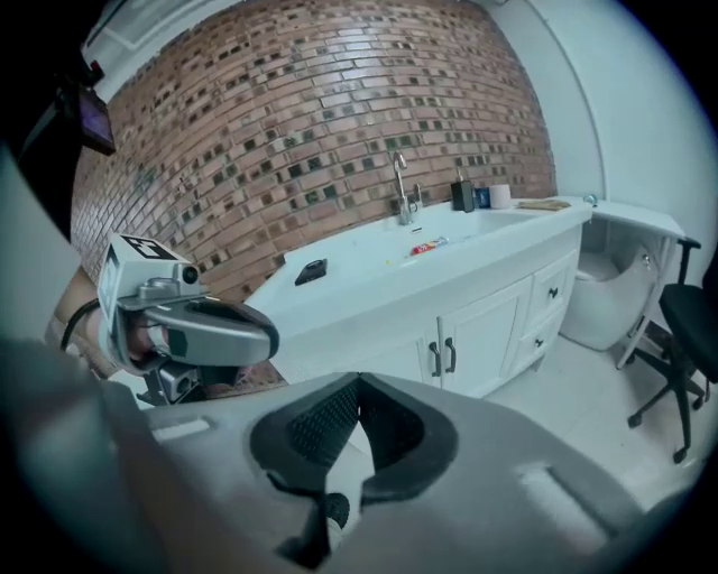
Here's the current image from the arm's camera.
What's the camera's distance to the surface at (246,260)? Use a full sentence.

Relative to the camera, the surface at (246,260) sits at a depth of 25.5 in.

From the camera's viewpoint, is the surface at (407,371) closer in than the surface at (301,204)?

Yes.

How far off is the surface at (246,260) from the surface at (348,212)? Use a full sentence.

The distance of the surface at (348,212) from the surface at (246,260) is about 18.9 in.

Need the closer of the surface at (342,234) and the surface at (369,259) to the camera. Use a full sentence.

Looking at the surface at (342,234) and the surface at (369,259), what sits nearer the lens is the surface at (369,259).

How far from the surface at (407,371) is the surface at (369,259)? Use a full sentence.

The vector from the surface at (369,259) to the surface at (407,371) has a length of 14.2 in.

